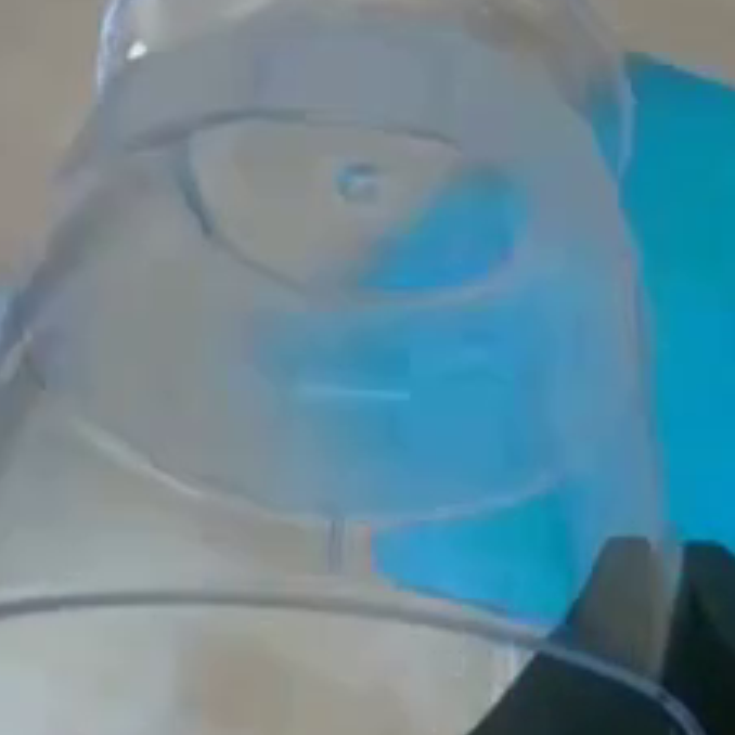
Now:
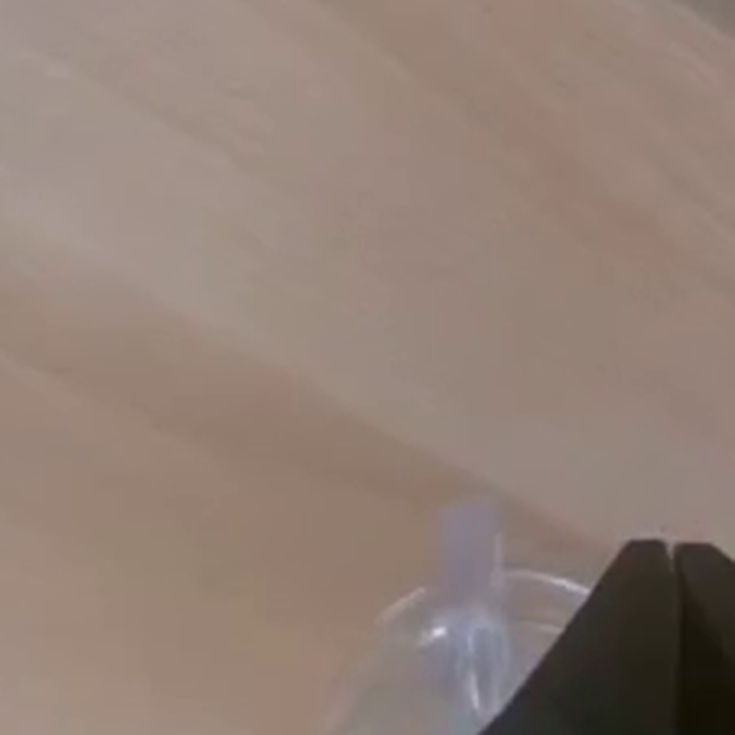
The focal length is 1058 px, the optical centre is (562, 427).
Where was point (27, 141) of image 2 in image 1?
out of view
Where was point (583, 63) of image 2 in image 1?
out of view
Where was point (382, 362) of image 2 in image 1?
out of view
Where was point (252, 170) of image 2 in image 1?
out of view
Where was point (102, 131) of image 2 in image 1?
out of view
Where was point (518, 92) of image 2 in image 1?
out of view
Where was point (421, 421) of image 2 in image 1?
out of view
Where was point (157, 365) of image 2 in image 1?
out of view
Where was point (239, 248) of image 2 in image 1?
out of view
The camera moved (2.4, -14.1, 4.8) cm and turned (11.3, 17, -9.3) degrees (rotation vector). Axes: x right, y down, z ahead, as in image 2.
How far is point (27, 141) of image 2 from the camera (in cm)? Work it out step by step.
Match in image 1: out of view, so can't triangulate
Estimated depth ~ 17.4 cm
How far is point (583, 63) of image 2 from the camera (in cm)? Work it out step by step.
Match in image 1: out of view, so can't triangulate
Estimated depth ~ 17.5 cm
